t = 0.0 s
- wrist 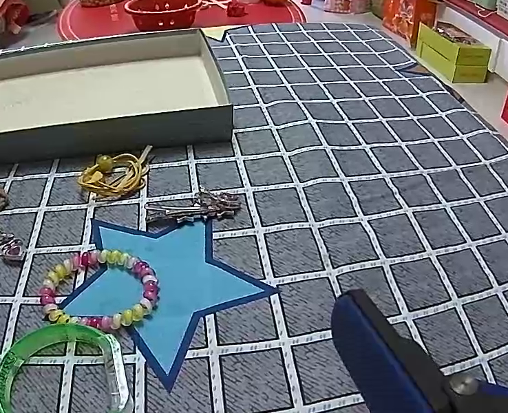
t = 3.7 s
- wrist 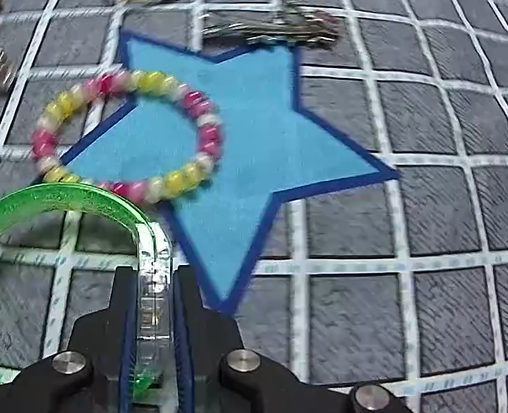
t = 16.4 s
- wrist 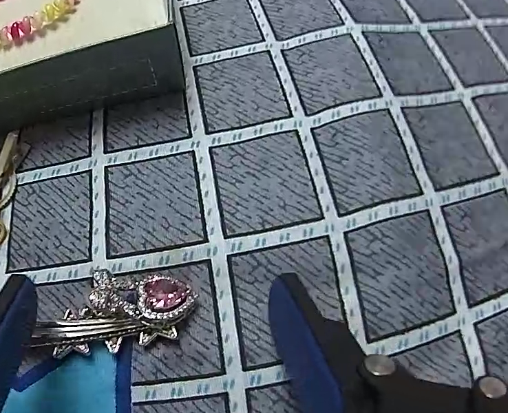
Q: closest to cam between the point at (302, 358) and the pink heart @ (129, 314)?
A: point at (302, 358)
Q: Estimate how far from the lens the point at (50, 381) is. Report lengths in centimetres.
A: 11.6
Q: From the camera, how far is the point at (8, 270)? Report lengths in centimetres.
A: 13.1
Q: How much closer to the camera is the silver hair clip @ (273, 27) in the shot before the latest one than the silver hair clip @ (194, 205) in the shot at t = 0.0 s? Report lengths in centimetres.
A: 11.4
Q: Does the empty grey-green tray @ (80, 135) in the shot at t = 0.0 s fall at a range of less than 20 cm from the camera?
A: No.
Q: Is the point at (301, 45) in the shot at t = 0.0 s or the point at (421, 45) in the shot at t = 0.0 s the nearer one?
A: point at (301, 45) in the shot at t = 0.0 s
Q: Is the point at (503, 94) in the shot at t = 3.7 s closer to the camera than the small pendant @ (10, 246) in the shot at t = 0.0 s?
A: Yes.
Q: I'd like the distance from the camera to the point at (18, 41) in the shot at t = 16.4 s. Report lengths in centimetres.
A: 17.7
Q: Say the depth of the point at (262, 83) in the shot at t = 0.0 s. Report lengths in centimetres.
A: 45.6
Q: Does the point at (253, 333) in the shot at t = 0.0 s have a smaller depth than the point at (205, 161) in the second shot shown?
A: No.
